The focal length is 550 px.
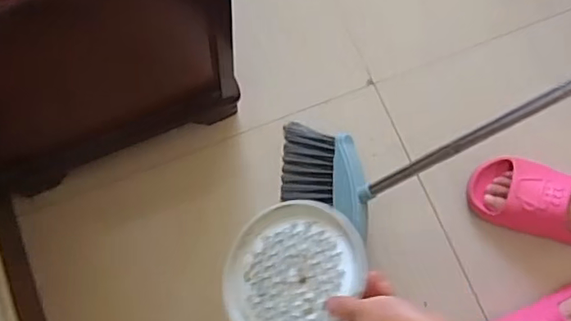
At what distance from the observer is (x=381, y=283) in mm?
489

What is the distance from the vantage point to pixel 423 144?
0.905 metres

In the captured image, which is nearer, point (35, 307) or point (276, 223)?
point (276, 223)

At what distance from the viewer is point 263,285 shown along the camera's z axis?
542mm

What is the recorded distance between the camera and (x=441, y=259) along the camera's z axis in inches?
38.78

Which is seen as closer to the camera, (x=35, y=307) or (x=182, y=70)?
(x=182, y=70)

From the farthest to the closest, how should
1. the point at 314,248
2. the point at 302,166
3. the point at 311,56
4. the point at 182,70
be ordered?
the point at 311,56 → the point at 302,166 → the point at 182,70 → the point at 314,248

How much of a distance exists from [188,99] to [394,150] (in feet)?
1.095

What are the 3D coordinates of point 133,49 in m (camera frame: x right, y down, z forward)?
(-0.204, -0.150, 0.727)

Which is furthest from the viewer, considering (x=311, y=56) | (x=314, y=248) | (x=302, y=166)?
(x=311, y=56)

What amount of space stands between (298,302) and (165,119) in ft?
1.240

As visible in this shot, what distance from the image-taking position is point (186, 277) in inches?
39.76

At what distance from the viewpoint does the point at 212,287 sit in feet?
3.360

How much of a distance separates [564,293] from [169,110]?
63.6 centimetres

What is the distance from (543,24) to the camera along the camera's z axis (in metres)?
0.951

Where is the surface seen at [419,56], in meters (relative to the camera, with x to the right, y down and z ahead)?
(0.226, -0.177, 0.943)

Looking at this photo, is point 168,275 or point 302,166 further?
point 168,275

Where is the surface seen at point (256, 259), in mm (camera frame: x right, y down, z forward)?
(-30, 101, 558)

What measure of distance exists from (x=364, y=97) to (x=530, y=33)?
12.20 inches

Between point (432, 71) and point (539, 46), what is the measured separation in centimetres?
18.0

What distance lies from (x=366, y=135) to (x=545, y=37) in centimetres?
35.4

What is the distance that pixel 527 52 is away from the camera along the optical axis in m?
0.936

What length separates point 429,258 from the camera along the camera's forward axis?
3.250 feet
